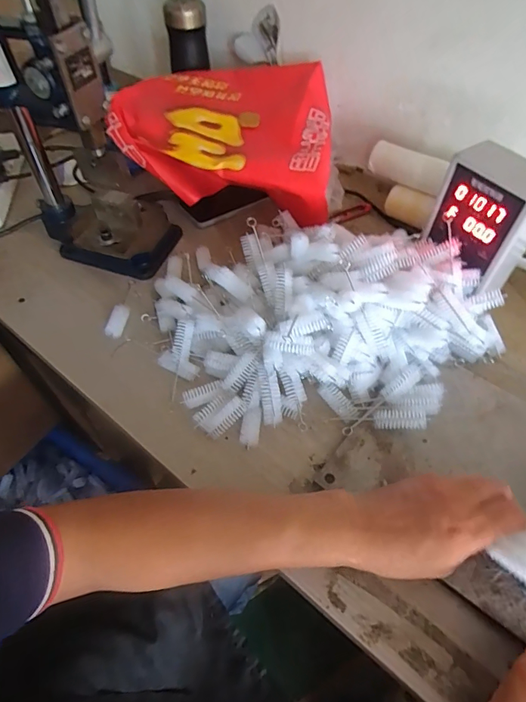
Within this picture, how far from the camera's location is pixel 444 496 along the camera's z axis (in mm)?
337

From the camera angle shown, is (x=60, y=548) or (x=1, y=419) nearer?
(x=60, y=548)

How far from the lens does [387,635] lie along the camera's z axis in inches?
14.04

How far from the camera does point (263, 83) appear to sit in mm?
705

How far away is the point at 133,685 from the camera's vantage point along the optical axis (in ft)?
1.410

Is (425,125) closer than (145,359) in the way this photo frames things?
No

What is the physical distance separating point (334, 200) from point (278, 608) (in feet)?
1.940

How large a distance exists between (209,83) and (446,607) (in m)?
0.796

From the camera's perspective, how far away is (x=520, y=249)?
527 millimetres

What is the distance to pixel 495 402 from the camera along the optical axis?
0.489 meters

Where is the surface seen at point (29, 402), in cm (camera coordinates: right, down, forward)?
(-45.7, 10.1, 83.8)

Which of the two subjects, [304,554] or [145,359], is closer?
[304,554]

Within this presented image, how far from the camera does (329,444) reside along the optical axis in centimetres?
45.7

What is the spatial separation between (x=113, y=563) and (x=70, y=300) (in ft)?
1.192

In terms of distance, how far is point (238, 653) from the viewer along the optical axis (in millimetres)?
467

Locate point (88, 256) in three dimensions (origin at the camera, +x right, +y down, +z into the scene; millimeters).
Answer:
(-251, -136, 617)

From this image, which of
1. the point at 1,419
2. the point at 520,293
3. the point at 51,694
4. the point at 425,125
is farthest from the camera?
the point at 1,419

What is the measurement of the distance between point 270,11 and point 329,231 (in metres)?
0.508

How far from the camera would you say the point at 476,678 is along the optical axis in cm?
33.9

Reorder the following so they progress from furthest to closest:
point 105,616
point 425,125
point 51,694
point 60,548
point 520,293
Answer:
point 425,125, point 520,293, point 105,616, point 51,694, point 60,548

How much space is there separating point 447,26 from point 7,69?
575mm

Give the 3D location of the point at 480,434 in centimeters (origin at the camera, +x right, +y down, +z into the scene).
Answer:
(23.2, 8.9, 45.8)

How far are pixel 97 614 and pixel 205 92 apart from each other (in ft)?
2.490
